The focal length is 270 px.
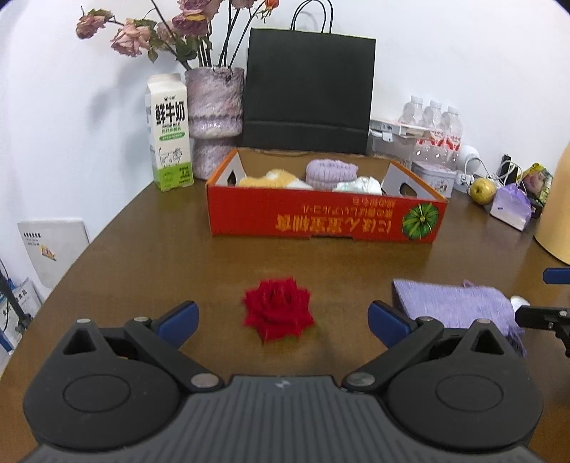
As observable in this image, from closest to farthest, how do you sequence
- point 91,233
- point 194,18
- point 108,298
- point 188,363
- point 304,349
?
point 188,363 → point 304,349 → point 108,298 → point 194,18 → point 91,233

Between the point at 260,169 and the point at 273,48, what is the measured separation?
9.90 inches

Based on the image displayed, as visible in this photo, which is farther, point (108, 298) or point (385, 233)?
point (385, 233)

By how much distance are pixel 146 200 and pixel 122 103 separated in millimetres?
331

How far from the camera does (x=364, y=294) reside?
26.1cm

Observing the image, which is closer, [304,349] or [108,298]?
[304,349]

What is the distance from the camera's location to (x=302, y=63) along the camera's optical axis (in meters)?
0.435

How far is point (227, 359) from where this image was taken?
0.620ft

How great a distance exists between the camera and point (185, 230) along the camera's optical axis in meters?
0.359

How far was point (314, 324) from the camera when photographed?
225 mm

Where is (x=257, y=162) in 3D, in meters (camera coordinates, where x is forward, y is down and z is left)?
(0.516, -0.150, 0.053)

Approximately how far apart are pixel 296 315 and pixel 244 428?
16.1 cm

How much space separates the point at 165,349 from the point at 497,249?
49.8 centimetres

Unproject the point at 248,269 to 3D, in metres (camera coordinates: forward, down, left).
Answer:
(0.291, 0.035, 0.038)

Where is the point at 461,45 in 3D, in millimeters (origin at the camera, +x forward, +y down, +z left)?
(463, -536, -496)

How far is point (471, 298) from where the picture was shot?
22.7 centimetres

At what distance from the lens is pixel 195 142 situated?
1.695 ft

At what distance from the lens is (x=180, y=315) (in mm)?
118

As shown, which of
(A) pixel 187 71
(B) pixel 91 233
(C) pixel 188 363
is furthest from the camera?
(B) pixel 91 233

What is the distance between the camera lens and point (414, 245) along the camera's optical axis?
0.350 metres

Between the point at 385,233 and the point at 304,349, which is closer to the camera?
the point at 304,349

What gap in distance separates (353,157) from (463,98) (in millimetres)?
436

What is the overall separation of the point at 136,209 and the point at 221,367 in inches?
13.62
